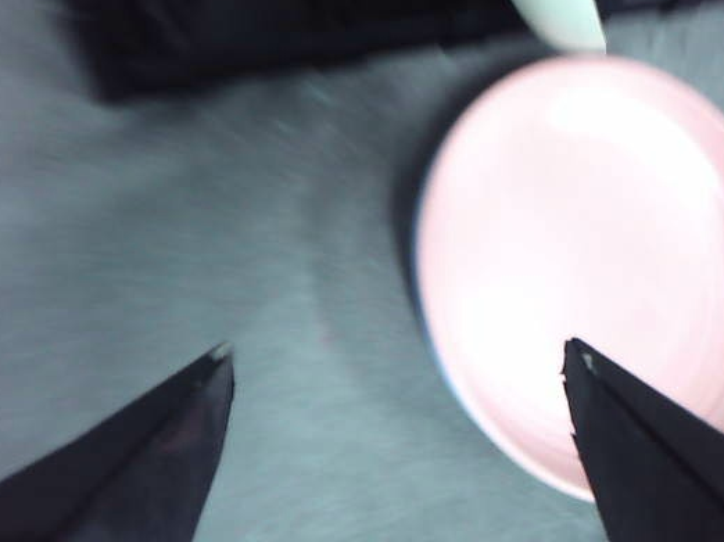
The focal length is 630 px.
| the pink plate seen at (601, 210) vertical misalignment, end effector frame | down by 4.3 centimeters |
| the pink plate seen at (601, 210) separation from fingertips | 22.8 centimeters |
